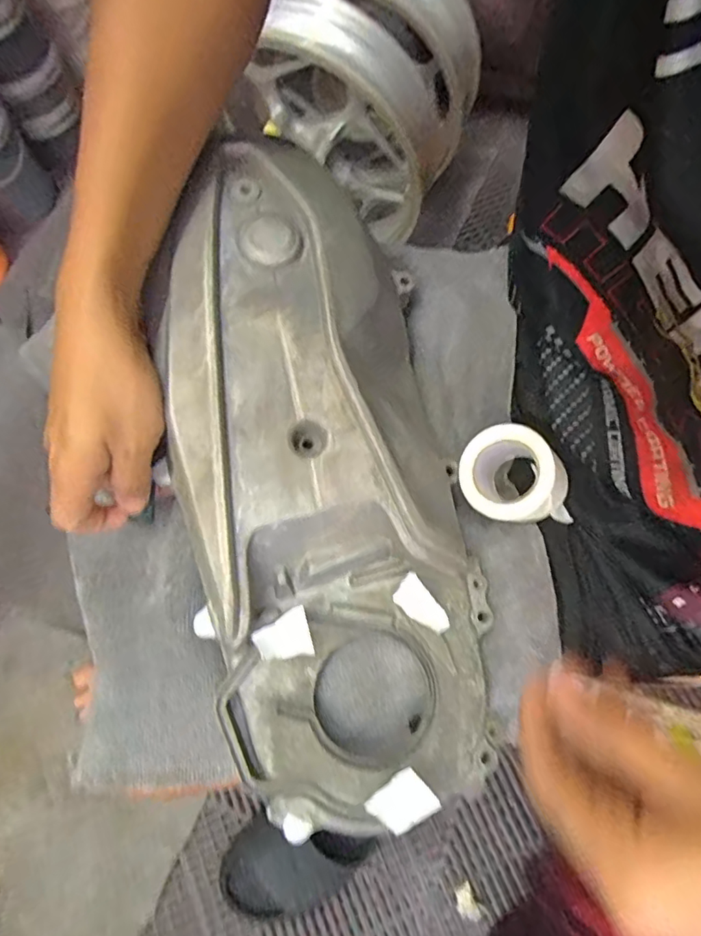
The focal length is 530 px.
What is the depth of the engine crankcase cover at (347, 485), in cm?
31.5
